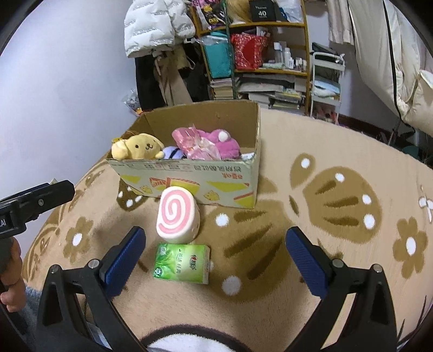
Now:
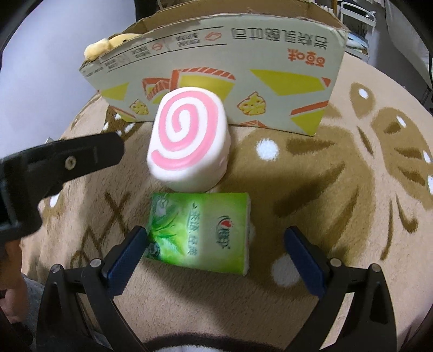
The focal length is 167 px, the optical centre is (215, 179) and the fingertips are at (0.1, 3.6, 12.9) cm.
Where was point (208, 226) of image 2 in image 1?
[186, 259]
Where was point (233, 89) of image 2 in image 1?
[199, 189]
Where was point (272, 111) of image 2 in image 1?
[222, 198]
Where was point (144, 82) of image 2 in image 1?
[150, 179]
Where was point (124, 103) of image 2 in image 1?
[136, 185]
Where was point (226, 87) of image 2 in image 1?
[195, 188]
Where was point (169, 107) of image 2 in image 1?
[166, 200]
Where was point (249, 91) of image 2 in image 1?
[208, 189]
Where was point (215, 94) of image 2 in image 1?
[190, 191]
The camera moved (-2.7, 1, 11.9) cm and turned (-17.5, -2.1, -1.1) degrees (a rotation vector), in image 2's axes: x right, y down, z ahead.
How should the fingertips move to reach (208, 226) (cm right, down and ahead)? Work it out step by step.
Match in image 1: (186, 259)
Lens distortion: too large to triangulate
Depth by eye ≈ 10.1 cm
Right of the camera = (x - centre x) × depth / focal length = (208 - 215) × 10.1 / 167 = -0.4 cm
Down from the camera = (y - centre y) × depth / focal length = (226 - 179) × 10.1 / 167 = 2.8 cm
Offset = (right, down, depth) - fingertips = (-0.4, 2.8, 10.1) - (0.1, 3.6, 12.9) = (-0.5, -0.8, -2.8) cm
Between the fingers? maybe
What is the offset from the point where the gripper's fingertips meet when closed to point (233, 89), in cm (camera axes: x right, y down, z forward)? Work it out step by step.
Match in image 1: (199, 189)
Lens distortion: too large to triangulate
Depth by eye ≈ 11.6 cm
Right of the camera ≈ 1.4 cm
Down from the camera ≈ -7.0 cm
Offset = (right, down, depth) - fingertips = (1.4, -7.0, 11.6) - (0.1, 3.6, 12.9) = (1.3, -10.6, -1.3) cm
Between the fingers? no
